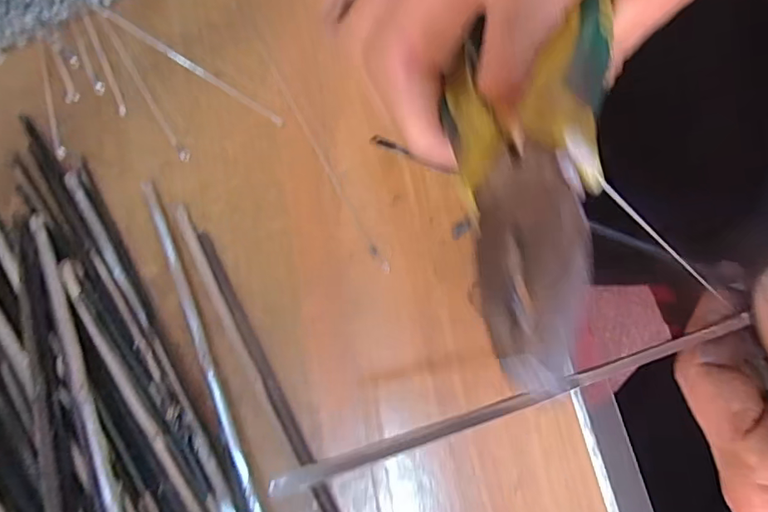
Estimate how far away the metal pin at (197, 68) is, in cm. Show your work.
Edges: (99, 8), (282, 124)
Real span: about 10.6 cm
Apparent span = sqrt((282 - 99)^2 + (124 - 8)^2) = 217 px
Focal length: about 490 px
Distance from the camera = focal length * real span / apparent span = 490 * 10.6 / 217 = 23.9 cm
